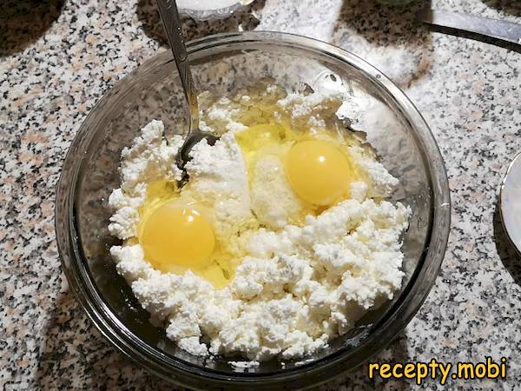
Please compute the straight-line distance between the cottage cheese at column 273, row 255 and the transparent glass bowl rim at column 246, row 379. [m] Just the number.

0.07

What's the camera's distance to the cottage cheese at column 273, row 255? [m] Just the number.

0.45

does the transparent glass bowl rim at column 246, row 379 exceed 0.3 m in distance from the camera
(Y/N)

Y.

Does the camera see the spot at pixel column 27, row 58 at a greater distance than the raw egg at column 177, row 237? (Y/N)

Y.

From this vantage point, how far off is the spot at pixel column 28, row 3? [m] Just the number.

0.53

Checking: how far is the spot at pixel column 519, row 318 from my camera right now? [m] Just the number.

0.47

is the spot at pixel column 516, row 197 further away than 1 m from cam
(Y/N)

N.

